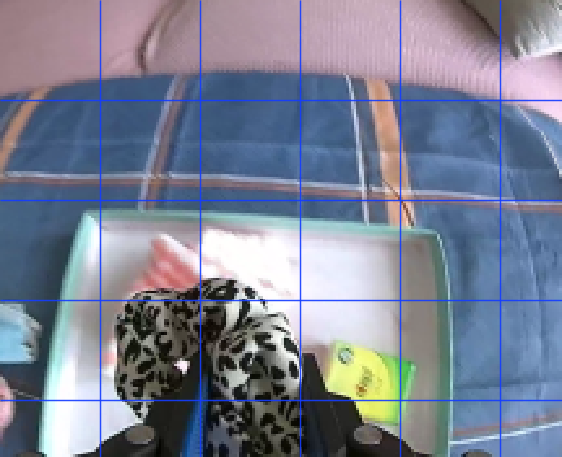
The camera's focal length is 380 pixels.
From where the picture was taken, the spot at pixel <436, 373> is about 9.7 inches away.
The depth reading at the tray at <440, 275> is 10.7 inches.
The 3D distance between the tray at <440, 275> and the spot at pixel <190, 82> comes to 13.0 inches.
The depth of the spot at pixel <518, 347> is 10.2 inches.
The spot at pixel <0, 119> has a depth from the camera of 15.1 inches.
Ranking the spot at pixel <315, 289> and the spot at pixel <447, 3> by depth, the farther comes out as the spot at pixel <447, 3>.
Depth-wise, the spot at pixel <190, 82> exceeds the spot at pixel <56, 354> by 6.5 inches.
